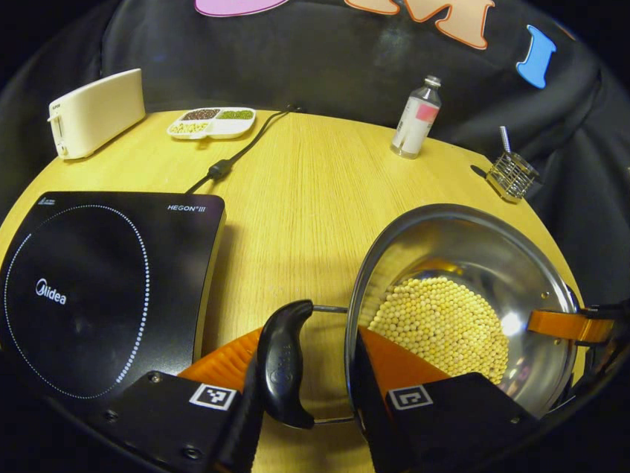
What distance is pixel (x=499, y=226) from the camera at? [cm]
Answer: That's 18.4 cm.
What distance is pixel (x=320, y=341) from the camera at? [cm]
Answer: That's 17.4 cm.
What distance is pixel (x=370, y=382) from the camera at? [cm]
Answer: That's 8.3 cm.
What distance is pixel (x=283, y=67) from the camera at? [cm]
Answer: That's 39.9 cm.
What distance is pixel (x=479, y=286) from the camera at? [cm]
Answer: That's 21.6 cm.
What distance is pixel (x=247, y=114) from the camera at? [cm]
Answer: That's 41.1 cm.
